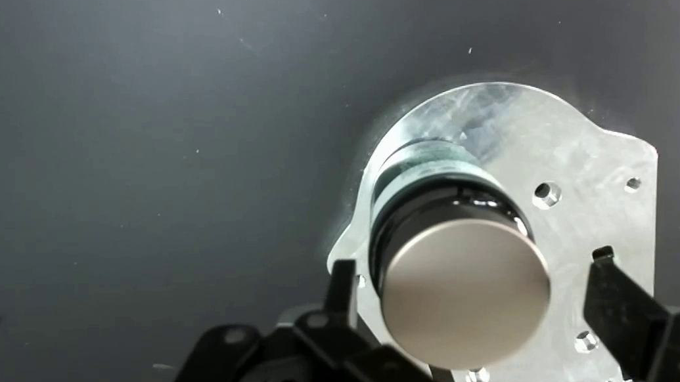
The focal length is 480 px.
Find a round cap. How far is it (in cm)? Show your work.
Location: (466, 283)
Opposite edges: (381, 294), (549, 294)
Size in pixels = 549 - 381 = 168 px
Real size ≈ 5.2 cm
Distance = focal length * real size / size in pixels = 480 * 5.2 / 168 = 14.9 cm
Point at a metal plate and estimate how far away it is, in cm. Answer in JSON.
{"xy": [533, 140], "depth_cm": 25.3}
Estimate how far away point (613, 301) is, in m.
0.143
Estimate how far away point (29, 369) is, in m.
0.325
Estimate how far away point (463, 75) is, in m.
0.261
